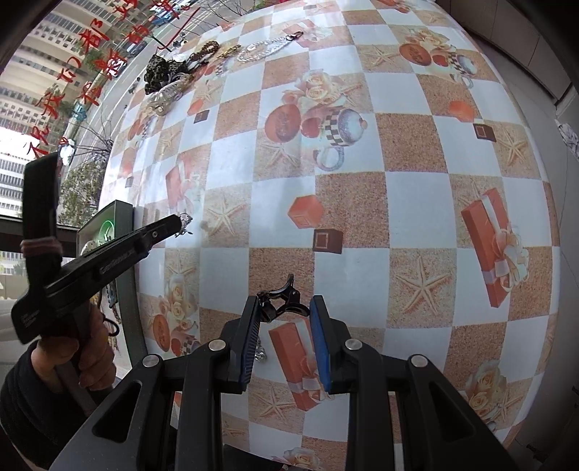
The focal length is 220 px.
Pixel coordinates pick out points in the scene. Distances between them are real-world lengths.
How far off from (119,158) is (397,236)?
0.50m

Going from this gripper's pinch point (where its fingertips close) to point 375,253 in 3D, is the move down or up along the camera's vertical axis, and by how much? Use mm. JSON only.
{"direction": "up", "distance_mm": 32}

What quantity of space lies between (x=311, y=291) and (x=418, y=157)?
157mm

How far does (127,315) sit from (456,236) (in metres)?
0.40

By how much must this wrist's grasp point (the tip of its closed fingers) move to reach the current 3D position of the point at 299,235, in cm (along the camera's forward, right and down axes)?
(6.8, 1.3, -4.7)

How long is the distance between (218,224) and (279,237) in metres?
0.07

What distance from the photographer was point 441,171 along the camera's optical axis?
154 mm

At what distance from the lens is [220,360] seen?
7.0cm

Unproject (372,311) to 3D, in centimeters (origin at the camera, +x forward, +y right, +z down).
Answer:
(16.9, 7.3, 5.3)

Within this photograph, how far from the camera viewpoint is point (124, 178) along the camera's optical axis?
32.2 centimetres

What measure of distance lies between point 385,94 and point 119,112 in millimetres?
5112

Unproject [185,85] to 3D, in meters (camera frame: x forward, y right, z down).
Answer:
(0.291, -0.176, -0.289)

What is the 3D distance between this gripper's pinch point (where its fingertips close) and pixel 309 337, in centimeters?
7.5

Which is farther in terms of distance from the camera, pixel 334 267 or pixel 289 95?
pixel 289 95

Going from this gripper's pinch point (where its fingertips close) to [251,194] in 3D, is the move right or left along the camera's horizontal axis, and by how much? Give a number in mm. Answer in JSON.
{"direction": "left", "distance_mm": 34}

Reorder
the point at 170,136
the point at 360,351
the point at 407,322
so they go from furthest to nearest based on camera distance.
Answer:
the point at 170,136, the point at 407,322, the point at 360,351

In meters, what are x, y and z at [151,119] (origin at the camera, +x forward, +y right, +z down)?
(0.318, -0.253, -0.244)

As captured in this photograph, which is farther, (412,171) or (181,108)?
(181,108)

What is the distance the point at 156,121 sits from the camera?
310 mm

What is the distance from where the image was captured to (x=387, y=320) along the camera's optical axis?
0.536ft

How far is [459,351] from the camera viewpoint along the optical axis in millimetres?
133

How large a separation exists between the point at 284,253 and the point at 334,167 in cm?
9.2

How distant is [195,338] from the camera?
23.2 centimetres

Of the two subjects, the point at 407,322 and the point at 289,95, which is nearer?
the point at 407,322

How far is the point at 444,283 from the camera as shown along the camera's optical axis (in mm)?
148

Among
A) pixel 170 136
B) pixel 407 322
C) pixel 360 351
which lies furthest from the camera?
pixel 170 136

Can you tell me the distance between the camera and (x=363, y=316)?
0.17 metres
